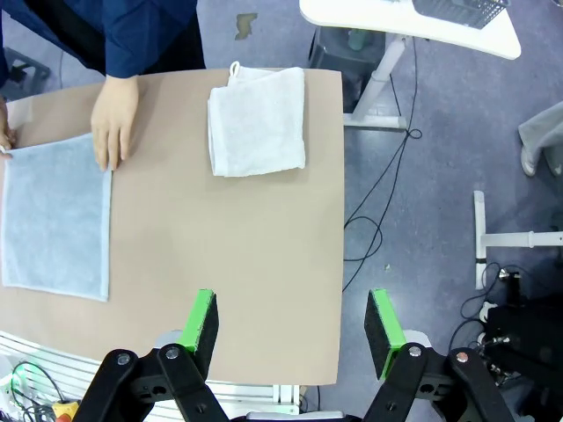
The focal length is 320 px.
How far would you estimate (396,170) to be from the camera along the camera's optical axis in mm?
1464

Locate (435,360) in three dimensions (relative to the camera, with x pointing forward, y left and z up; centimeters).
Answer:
(9.3, -5.2, -4.9)

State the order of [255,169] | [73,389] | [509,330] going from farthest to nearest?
1. [509,330]
2. [73,389]
3. [255,169]

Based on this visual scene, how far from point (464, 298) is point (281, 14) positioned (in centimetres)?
181.5

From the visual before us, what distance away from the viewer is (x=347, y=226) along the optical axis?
4.754 ft

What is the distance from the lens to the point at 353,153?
1.47m

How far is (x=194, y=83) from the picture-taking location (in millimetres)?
581

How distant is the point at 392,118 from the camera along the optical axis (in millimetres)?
1455

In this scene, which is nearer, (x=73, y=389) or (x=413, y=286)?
(x=73, y=389)

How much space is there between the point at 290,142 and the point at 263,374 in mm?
415

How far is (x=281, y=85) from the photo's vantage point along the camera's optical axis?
0.55 metres

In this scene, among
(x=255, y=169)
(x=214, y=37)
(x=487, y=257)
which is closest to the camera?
(x=255, y=169)

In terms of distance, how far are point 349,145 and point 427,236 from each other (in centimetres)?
57.6

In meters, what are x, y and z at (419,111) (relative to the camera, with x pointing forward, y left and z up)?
(1.484, -0.699, 0.551)

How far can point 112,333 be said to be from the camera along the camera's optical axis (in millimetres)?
539

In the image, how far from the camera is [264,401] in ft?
2.15

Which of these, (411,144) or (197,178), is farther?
(411,144)

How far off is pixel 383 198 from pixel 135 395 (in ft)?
4.83

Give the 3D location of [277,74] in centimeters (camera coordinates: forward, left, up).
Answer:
(55.6, 1.1, 26.8)

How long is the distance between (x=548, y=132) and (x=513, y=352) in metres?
1.08

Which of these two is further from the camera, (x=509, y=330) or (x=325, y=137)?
(x=509, y=330)

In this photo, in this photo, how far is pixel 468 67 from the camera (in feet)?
4.93

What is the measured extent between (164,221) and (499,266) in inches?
64.37
